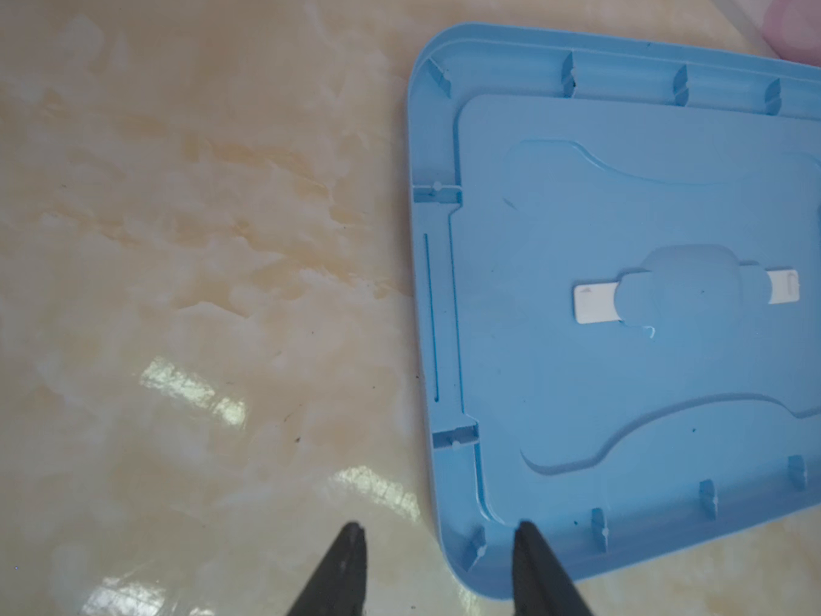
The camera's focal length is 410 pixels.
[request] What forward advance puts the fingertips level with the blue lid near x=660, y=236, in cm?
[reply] Looks like 16 centimeters.
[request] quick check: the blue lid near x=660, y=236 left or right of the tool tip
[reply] That's right.
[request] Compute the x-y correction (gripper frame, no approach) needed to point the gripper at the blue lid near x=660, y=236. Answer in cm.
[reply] The gripper should go 13 centimeters to the right and 2 centimeters up.
